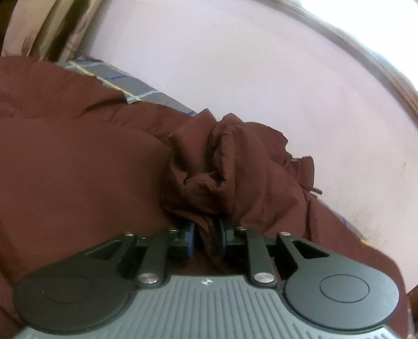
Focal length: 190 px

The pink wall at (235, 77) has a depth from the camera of 557 millimetres.
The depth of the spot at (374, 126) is 466 millimetres.
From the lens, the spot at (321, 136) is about 536 millimetres away.
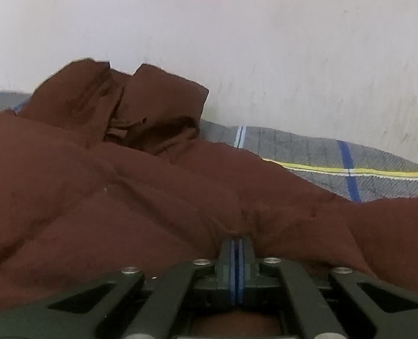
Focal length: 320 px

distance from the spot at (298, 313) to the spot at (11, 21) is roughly 634 millimetres
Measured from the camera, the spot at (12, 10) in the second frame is 470 millimetres away.
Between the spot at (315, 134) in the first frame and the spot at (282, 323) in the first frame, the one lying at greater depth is the spot at (315, 134) in the first frame.
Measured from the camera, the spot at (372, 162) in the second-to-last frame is 501 millimetres away.
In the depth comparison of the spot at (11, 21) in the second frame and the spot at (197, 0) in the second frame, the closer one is the spot at (197, 0) in the second frame.
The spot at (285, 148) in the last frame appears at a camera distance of 314 millimetres.
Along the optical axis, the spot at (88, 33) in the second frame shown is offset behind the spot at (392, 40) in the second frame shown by 126 millimetres.
